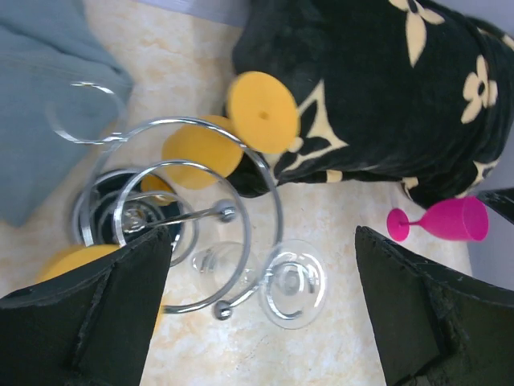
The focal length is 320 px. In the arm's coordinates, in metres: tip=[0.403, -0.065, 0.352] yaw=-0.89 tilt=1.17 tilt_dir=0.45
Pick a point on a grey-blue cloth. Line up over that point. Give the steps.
Grey-blue cloth: at (50, 50)
Going straight down, the gripper lands at: (153, 257)
Offset right in the image ≈ -0.149 m
Offset up in the image ≈ 0.238 m
Image right, in the arm's axes = (cos(yaw), sin(yaw)) = (cos(-0.89), sin(-0.89)) = (0.629, -0.777)
Image up, in the arm's axes = (-sin(yaw), cos(yaw)) = (0.777, 0.629)
Move = offset right × image right + offset up × image up = -0.149 × (0.629, -0.777) + 0.238 × (0.777, 0.629) = (0.091, 0.265) m
New position = tip + move = (0.403, -0.065) + (0.091, 0.265) = (0.494, 0.200) m
Distance to move = √(0.091² + 0.265²) = 0.280 m
Lined up before the move (within 0.02 m)? 0.280 ≥ 0.02, so no
